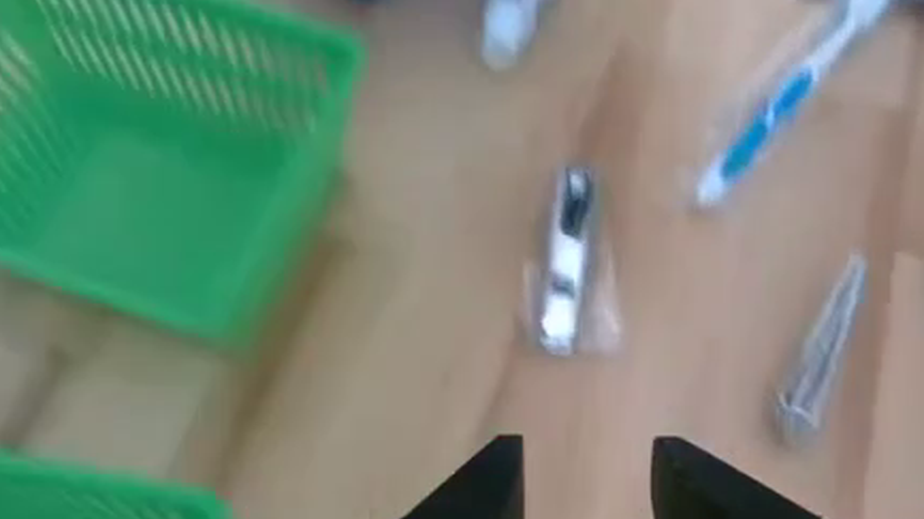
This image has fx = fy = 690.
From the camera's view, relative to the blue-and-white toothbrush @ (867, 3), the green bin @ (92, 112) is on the left.
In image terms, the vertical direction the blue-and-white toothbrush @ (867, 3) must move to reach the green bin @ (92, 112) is down.
